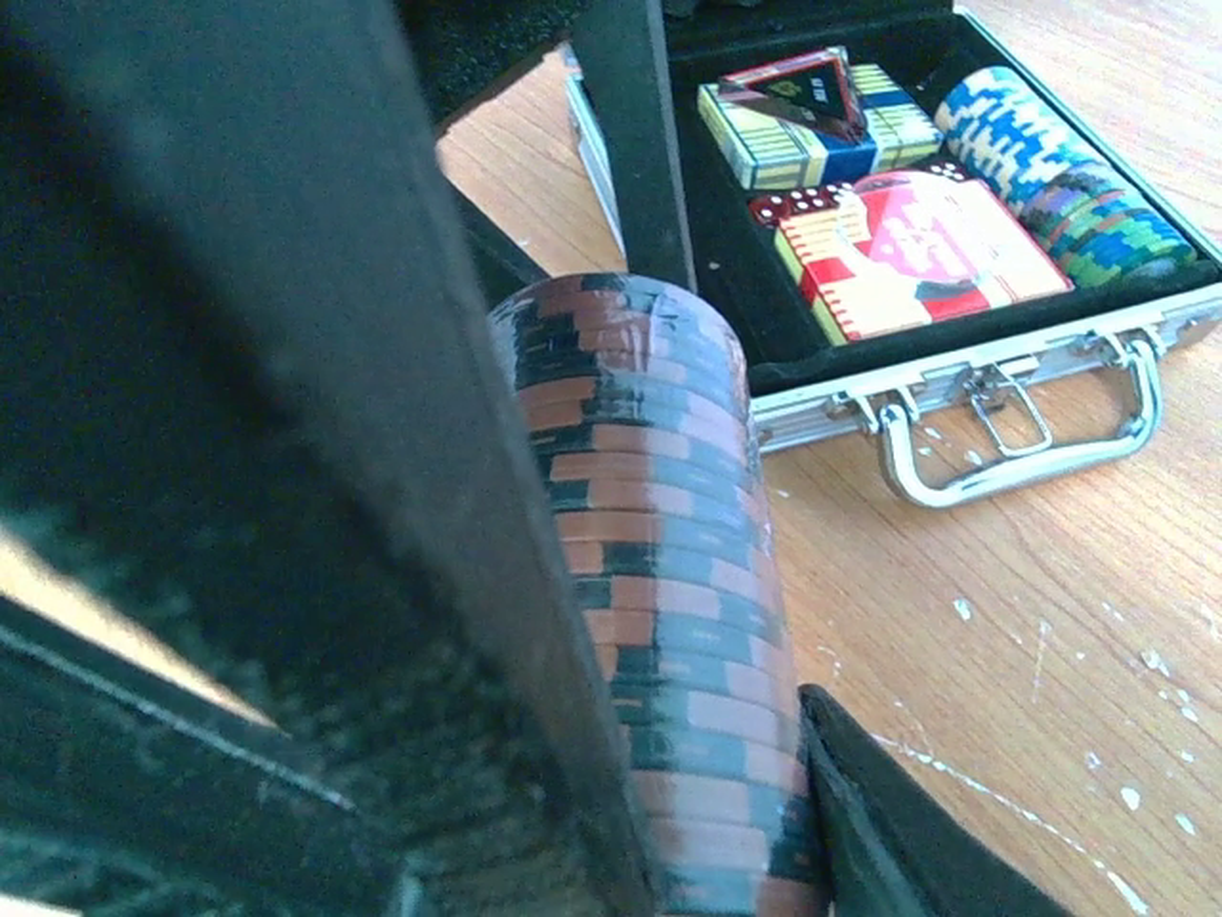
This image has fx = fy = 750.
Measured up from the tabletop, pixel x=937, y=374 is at three centimetres.
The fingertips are thirteen centimetres off the tabletop.
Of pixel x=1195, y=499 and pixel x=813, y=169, pixel x=813, y=169 is higher.
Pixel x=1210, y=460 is zero centimetres above the tabletop.
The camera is twenty-three centimetres above the tabletop.
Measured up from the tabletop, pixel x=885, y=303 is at three centimetres.
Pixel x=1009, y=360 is three centimetres above the tabletop.
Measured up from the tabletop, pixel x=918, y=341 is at three centimetres.
